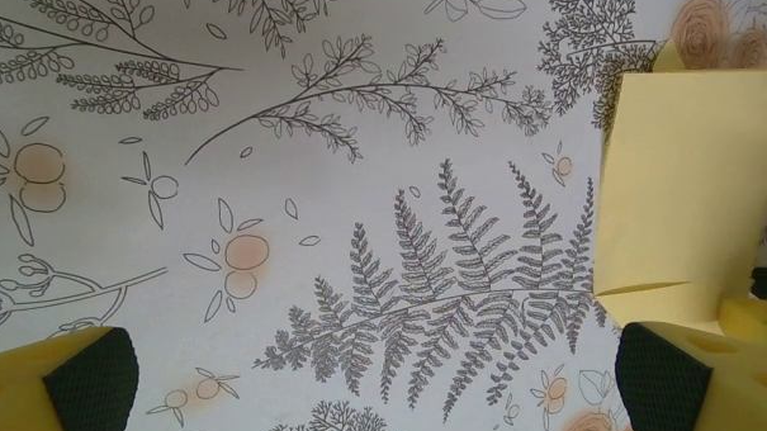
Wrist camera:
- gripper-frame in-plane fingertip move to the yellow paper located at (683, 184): 139 millimeters right; 30 millimeters down
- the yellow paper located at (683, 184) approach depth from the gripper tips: 123 millimeters
